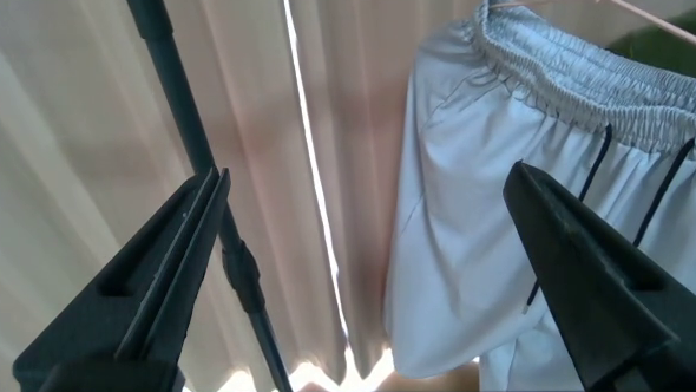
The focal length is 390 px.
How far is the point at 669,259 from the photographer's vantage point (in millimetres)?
335

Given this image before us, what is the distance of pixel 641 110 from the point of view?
0.30 m

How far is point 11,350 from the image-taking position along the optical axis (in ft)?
2.75

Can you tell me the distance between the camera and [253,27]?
0.46m

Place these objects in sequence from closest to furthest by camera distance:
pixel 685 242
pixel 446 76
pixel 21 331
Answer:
pixel 685 242 → pixel 446 76 → pixel 21 331

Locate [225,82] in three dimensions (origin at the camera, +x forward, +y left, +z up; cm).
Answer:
(49.8, 16.1, 14.9)

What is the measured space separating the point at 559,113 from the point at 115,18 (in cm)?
49.0

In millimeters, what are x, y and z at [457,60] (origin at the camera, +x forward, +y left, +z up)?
(422, -119, 148)

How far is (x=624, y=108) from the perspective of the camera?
30.5 cm

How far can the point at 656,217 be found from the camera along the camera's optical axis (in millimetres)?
332

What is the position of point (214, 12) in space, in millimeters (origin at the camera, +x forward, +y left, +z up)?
(443, 157, 215)

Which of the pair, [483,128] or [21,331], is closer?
[483,128]

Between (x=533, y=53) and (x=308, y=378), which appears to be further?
(x=308, y=378)

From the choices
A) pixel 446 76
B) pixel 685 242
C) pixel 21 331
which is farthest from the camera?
pixel 21 331

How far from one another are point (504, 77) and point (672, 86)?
0.431ft

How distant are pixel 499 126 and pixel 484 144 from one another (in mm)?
26

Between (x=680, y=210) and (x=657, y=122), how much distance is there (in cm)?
8.0

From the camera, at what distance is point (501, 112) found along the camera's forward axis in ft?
1.29

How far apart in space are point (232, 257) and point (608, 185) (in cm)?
35.8

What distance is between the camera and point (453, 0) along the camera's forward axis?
481 millimetres

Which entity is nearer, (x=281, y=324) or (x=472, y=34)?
(x=472, y=34)

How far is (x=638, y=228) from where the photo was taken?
0.34m

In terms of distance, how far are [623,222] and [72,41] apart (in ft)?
2.03
